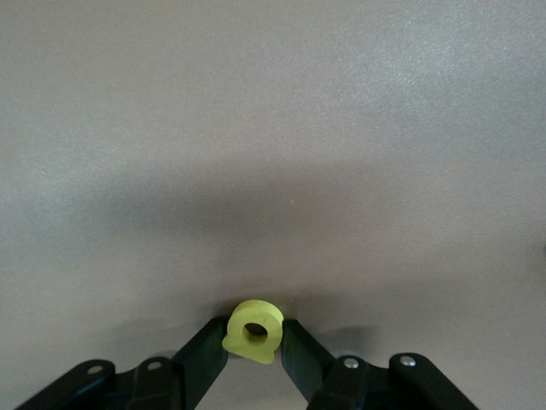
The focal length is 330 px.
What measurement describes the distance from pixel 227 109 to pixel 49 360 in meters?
0.150

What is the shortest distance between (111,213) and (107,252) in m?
0.018

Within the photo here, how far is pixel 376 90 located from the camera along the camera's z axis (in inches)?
4.90

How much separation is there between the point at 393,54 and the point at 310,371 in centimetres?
11.8

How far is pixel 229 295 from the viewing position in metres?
0.146

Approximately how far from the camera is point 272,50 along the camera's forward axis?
0.410 ft

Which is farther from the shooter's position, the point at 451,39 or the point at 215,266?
the point at 215,266

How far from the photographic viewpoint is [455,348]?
0.463 ft

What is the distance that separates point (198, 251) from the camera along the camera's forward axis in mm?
143

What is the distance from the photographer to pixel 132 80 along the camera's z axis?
0.433 feet

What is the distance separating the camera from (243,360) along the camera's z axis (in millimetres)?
151

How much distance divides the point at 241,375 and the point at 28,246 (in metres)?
0.115

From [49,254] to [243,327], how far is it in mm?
95

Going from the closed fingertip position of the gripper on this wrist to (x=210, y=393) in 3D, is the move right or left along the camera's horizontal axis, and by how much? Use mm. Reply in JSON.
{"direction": "left", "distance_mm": 21}

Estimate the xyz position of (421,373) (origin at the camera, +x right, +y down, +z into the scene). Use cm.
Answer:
(4.5, 5.0, 10.0)

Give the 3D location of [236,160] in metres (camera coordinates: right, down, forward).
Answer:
(-0.016, -0.020, 0.134)

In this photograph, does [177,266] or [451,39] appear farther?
[177,266]

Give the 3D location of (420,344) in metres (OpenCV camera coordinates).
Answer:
(0.063, 0.059, 0.142)

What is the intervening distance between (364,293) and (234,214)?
64 mm

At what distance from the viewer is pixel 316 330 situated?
145mm

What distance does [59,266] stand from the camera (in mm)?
151

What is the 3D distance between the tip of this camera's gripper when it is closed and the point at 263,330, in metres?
0.017

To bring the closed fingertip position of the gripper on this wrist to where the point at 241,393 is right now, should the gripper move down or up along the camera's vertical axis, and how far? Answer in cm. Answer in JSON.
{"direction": "down", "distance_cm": 2.5}

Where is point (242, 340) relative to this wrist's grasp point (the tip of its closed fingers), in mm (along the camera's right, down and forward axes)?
(-4, -5, -20)
